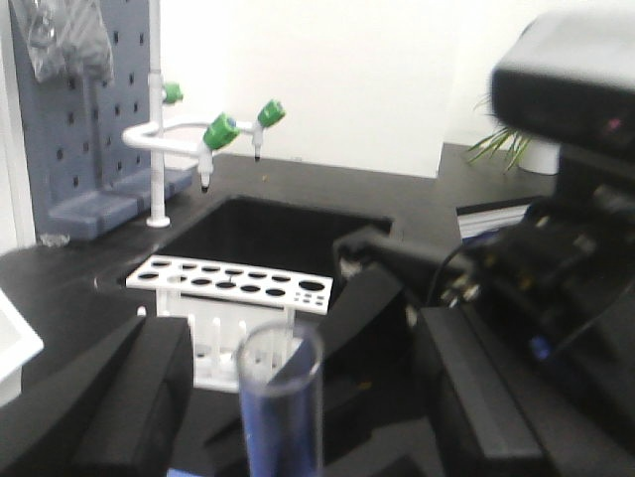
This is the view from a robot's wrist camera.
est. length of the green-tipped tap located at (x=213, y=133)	0.06 metres
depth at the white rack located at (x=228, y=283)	0.55 metres
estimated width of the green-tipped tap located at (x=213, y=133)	0.04 metres
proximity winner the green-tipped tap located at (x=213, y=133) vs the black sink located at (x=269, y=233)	the green-tipped tap
